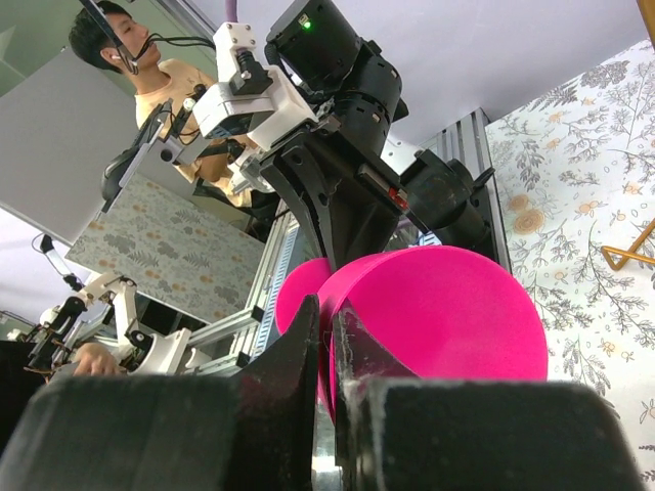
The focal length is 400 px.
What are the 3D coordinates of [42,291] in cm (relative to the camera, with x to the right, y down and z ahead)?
(-198.8, 28.1, 272.6)

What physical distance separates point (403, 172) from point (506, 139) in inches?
9.78

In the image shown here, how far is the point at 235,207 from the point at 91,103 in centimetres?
106.8

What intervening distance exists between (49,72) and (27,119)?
0.351 metres

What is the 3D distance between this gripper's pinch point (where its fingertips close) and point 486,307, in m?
0.061

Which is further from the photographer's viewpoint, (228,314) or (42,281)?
(42,281)

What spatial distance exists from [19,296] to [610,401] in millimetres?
3410

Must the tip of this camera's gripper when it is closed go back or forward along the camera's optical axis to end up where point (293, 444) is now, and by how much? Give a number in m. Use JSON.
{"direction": "back", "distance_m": 0.093}

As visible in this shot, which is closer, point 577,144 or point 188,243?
point 577,144

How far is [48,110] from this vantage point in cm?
197.0

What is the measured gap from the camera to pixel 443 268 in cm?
15.4

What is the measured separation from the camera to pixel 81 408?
0.106 feet

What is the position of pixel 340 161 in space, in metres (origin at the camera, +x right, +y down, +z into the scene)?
(0.006, -0.062, 0.279)

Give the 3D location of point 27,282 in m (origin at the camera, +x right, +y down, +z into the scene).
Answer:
(-2.046, 0.220, 2.664)

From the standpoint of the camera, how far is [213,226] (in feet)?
8.312

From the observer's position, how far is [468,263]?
15.1 cm

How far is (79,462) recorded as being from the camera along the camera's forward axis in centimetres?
3.0

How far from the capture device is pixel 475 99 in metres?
0.727

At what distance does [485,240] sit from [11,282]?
317.8 cm

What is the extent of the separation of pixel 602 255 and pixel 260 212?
162.7cm

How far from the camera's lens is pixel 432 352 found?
0.160 metres

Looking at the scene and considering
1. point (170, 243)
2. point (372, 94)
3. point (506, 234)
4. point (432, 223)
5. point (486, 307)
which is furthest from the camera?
point (170, 243)

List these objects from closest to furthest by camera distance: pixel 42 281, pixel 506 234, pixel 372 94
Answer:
1. pixel 372 94
2. pixel 506 234
3. pixel 42 281

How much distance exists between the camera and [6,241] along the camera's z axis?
2.402 metres

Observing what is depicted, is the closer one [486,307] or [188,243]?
[486,307]

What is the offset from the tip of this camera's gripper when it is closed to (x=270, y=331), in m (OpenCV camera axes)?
(-0.117, 0.141, 0.631)

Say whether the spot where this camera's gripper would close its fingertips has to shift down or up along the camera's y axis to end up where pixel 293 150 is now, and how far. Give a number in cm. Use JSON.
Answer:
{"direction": "up", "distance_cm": 8.4}
